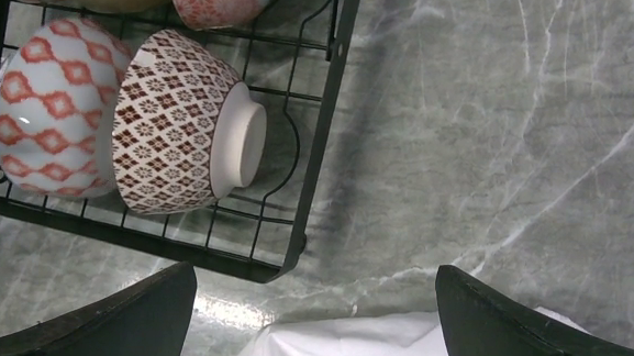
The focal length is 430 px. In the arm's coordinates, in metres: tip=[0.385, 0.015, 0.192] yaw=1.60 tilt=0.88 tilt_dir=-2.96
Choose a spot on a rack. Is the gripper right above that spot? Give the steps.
Rack: pixel (320, 146)
Spot straight below the gripper: (366, 244)
Error right in the image: about -0.026 m
Error up in the image: about 0.068 m
Image right, in the arm's axes = (cos(yaw), sin(yaw)) = (cos(1.60), sin(1.60)) = (-0.029, 1.000)
Image up, in the arm's axes = (-sin(yaw), cos(yaw)) = (-1.000, -0.029)
Move = error right * image right + error up * image up = -0.026 * (-0.029, 1.000) + 0.068 * (-1.000, -0.029) = (-0.067, -0.028) m
Goal = tip + move = (0.385, 0.015) + (-0.067, -0.028) = (0.318, -0.013) m
Distance to move = sqrt((-0.067)^2 + (-0.028)^2) = 0.073 m
Lined up (within 0.02 m)? 0.073 >= 0.02, so no
